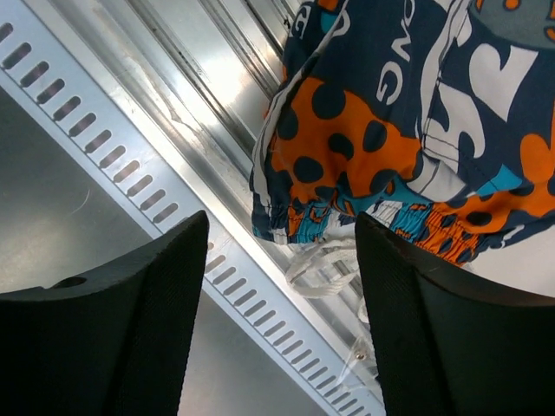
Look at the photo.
<question>which is deeper the point at <153, 266> or the point at <470, 374></question>
<answer>point at <153, 266></answer>
<question>Which is closest to the camera between the point at <234, 404> and the point at <74, 132>?</question>
<answer>point at <74, 132></answer>
<question>Estimate the real-world distance between the point at <59, 231> and the point at <74, 132>. Measure in cm. A rough figure will do.</question>
<answer>7</answer>
<question>How far away does the point at <353, 341> sit from the point where this was shot (cm)? A rough figure will do.</question>
<answer>25</answer>
<question>Give the depth of the point at <59, 231> relative to the camera. Measure in cm. A rough figure will do.</question>
<answer>22</answer>
<question>What's the camera depth reading for the point at <126, 92> (cm)? A rough figure will do.</question>
<answer>20</answer>
